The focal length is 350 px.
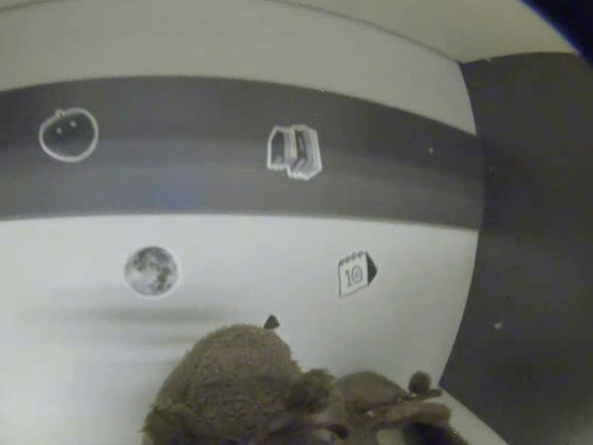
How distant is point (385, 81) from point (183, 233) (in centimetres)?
26.4

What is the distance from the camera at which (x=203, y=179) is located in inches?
9.84

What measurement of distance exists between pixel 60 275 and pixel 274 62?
26.3 cm

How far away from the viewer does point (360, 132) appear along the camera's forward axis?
30.5 centimetres

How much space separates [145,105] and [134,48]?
61mm

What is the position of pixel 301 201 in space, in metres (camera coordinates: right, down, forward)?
(0.005, -0.019, 0.283)

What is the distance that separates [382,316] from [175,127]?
0.25m

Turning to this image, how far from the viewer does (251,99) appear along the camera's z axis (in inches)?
10.32

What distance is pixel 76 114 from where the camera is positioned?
0.682 feet

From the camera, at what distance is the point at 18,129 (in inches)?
7.45

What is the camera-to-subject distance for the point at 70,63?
0.20 metres

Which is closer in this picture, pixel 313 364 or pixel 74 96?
pixel 74 96

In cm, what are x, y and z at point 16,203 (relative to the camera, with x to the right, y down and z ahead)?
(-19.8, -2.7, 19.2)

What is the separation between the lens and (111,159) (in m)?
0.22

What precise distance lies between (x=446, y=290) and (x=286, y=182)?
21.4cm

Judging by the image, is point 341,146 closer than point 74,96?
No

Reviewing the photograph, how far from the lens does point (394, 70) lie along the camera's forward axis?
1.070ft

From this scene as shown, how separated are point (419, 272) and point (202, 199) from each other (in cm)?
21.8

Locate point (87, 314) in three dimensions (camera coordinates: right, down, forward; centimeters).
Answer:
(-15.2, 7.5, 21.0)

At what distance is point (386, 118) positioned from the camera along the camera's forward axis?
1.040 feet
